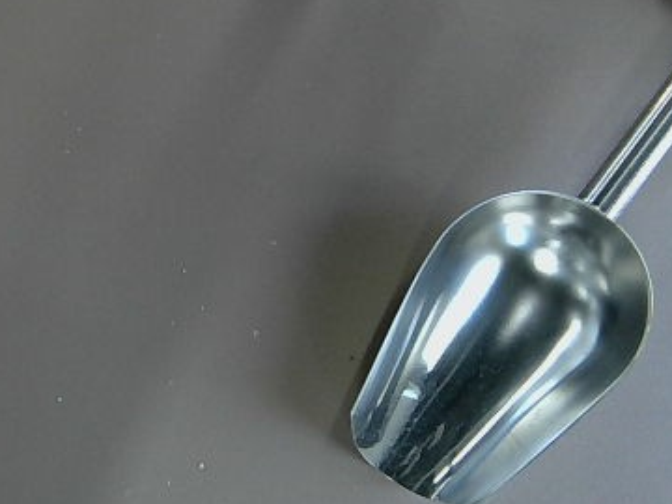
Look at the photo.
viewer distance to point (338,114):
413 millimetres.
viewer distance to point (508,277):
400 millimetres.
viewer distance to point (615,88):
435 millimetres.
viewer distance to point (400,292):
412 millimetres.
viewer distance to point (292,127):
409 millimetres.
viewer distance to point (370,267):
410 millimetres.
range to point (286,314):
403 millimetres.
